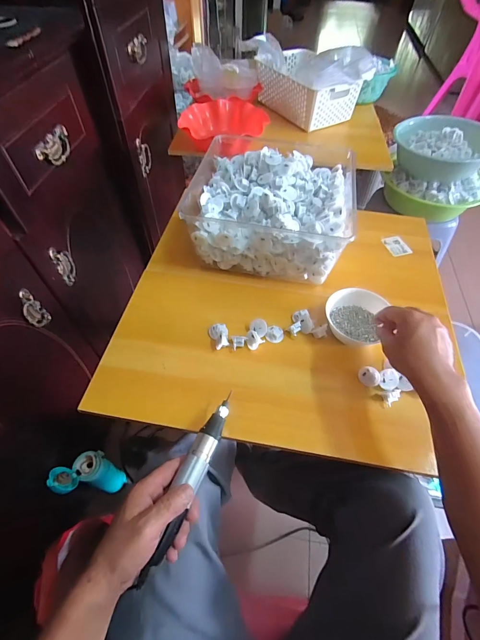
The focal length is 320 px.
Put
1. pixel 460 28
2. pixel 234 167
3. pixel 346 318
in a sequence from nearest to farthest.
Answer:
1. pixel 346 318
2. pixel 234 167
3. pixel 460 28

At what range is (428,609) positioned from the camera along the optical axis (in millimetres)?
381

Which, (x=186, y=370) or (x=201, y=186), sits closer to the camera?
(x=186, y=370)

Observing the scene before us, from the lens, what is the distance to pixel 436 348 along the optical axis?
0.397m

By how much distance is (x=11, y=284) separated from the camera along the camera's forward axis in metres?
0.496

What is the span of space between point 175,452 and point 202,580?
15.5cm

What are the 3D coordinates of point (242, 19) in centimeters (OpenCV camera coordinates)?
(1.3, -175.5, 186.6)

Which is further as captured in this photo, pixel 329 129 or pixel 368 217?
pixel 329 129

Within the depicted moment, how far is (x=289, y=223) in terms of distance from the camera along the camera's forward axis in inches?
21.06

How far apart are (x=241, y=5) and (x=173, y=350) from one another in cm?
223.2

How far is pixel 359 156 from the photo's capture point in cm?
86.3

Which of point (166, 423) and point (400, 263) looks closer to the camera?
point (166, 423)

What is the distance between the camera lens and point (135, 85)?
2.262ft

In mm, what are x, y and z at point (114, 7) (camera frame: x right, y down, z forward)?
(-227, -563, 576)

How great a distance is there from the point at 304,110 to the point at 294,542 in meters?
1.125

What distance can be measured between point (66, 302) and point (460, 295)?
135.3 centimetres

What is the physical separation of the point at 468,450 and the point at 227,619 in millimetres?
359

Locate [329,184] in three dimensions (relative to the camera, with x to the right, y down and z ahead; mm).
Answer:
(179, -271, 641)

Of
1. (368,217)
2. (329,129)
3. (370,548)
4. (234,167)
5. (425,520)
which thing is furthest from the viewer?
(329,129)

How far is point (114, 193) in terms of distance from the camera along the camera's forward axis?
74.2 cm

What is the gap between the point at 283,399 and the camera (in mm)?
499

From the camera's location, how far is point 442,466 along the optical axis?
1.171ft

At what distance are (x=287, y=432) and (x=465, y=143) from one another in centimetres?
99.5
